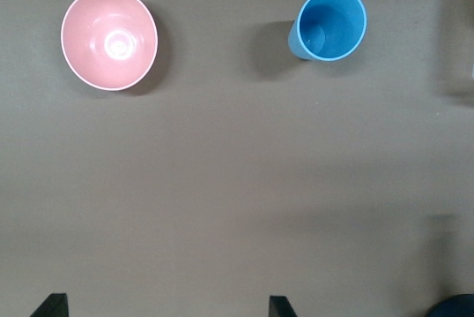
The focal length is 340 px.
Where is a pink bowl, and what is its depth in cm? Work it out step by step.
Pixel: (108, 29)
Edge pixels: (61, 38), (157, 38)
Apparent size = 157 − 61 = 96 px
True size ≈ 13.5 cm
Distance = focal length × true size ÷ apparent size = 340 × 13.5 ÷ 96 = 47.8 cm
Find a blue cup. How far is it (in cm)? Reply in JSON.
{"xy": [328, 31], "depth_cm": 49.0}
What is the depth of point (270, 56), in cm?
51.6
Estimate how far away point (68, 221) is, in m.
0.589
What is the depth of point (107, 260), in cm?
60.3
